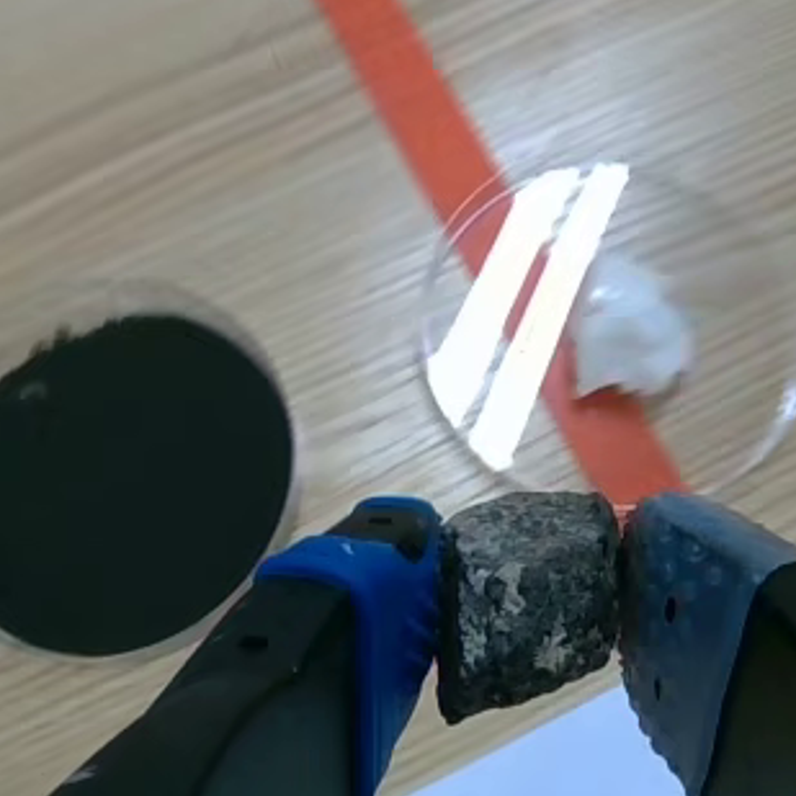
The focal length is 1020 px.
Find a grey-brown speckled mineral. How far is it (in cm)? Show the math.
Location: (524, 580)
Edge pixels: (529, 493), (529, 699)
Span in pixels = 699 - 493 = 206 px
Physical span: about 2.9 cm
Distance = focal length * physical span / span in pixels = 1020 * 2.9 / 206 = 14.4 cm
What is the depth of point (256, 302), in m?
0.24
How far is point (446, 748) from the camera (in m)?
0.22
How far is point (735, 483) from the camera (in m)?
0.23
